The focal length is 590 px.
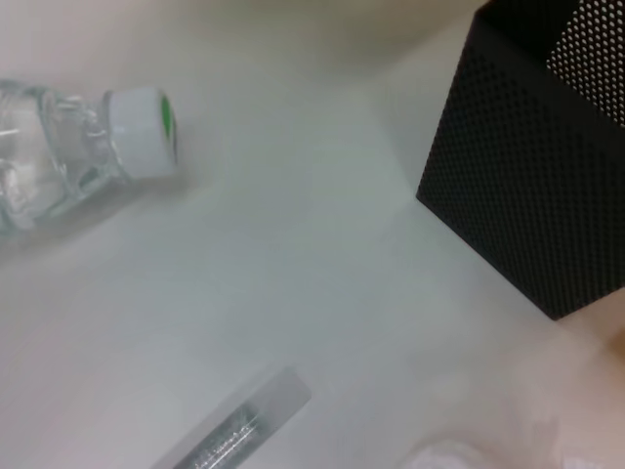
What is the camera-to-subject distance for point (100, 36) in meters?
0.269

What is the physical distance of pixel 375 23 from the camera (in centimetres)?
26.5

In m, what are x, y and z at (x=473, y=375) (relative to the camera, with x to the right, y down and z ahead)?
(0.057, 0.051, 0.219)

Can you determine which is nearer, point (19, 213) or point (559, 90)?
point (559, 90)

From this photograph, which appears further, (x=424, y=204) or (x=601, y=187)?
(x=424, y=204)

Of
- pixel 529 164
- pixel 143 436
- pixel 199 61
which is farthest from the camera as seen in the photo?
pixel 199 61

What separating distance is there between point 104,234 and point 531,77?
0.573ft

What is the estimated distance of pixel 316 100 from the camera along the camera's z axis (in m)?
0.255

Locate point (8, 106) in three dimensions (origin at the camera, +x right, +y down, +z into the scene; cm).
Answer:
(-11.0, -4.6, 21.2)

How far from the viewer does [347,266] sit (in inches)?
9.15

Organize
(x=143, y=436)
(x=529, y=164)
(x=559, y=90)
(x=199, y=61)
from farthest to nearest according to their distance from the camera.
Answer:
(x=199, y=61) > (x=143, y=436) > (x=529, y=164) > (x=559, y=90)

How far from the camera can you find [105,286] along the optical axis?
234mm

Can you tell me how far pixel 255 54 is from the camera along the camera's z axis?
26.3 cm

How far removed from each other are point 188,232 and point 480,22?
14.4 centimetres

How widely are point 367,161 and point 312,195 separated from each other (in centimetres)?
2.7

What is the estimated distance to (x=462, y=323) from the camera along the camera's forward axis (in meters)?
0.224

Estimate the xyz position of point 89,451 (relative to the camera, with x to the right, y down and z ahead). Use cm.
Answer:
(-8.3, 7.8, 21.5)

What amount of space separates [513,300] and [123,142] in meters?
0.156

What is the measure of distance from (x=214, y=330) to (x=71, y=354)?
54 mm

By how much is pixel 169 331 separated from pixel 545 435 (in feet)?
0.468

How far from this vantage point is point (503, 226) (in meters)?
0.197

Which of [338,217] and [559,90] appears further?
[338,217]

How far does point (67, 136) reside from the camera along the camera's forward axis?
0.211m
